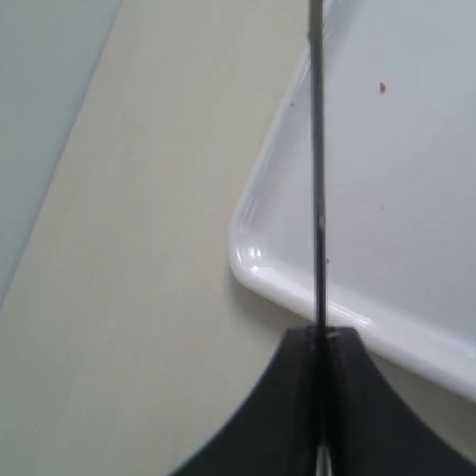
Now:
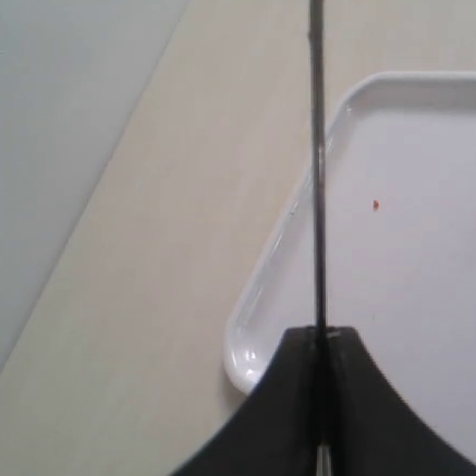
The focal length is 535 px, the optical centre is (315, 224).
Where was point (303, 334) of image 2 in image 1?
on the gripper
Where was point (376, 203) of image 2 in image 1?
[382, 85]
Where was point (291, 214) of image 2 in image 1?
[290, 105]
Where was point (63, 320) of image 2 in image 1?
[64, 232]
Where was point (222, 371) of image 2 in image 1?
[228, 270]
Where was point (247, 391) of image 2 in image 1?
[255, 288]
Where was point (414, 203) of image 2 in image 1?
[424, 82]
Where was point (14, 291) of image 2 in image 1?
[11, 204]
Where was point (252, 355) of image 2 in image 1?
[257, 253]
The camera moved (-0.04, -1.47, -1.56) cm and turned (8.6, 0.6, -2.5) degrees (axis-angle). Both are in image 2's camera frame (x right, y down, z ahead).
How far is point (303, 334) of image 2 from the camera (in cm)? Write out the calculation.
Same point in image 1: it moves with the camera, so can't triangulate
Estimated depth ~ 11.0 cm
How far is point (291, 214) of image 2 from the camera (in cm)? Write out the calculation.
Same point in image 1: (290, 105)
Lens distortion: small
With the camera's turn undone = (290, 105) rotated by (-8.6, -0.6, 2.5) degrees = (288, 186)
Shift in y = 186 - 214 = -28 px
Pixels from centre = 186 - 224 = -38 px
Depth = (focal length * move down - pixels from centre * move ahead) / shift = (535 * (-1.47) - (-38) * (-1.56)) / (-28) = (-786.45 - 59.28) / (-28) = -845.73 / (-28) = 30.2 cm
